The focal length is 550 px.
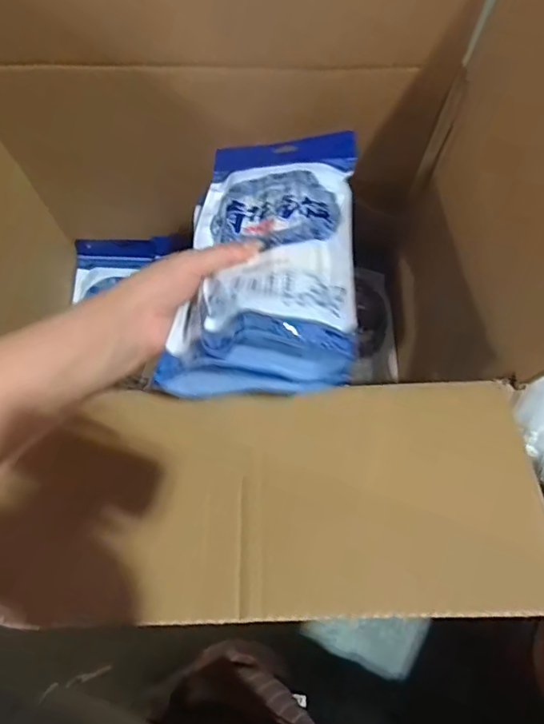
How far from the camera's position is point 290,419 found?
0.44m

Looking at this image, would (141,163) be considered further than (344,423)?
Yes

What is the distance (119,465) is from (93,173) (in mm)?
766

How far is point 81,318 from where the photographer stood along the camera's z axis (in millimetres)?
374

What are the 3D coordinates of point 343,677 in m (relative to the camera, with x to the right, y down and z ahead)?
(0.117, 0.514, 0.896)

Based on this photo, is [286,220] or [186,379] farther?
[286,220]

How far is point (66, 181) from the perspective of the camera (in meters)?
0.99

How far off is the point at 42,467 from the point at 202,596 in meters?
0.15

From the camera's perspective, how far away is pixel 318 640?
87.6cm

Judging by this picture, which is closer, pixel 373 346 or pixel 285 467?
pixel 285 467

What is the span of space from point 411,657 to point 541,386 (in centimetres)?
49.3

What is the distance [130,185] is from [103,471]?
2.581 feet

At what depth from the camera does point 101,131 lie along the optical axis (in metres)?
0.98

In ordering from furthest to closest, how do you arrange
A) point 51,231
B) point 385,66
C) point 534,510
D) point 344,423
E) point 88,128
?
1. point 88,128
2. point 51,231
3. point 385,66
4. point 344,423
5. point 534,510

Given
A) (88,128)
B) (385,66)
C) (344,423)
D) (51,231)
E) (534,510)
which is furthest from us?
(88,128)

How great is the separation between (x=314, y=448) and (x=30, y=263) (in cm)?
51.0

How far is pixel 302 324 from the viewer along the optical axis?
38.5 centimetres

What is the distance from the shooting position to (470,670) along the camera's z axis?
84.8 centimetres

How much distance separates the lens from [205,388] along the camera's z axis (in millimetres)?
412

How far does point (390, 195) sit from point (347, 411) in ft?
1.54

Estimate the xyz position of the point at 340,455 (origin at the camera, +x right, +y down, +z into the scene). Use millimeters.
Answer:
(52, 72, 422)

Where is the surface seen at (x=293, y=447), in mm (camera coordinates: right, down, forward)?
(16, 66, 424)

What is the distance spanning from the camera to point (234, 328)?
379 millimetres
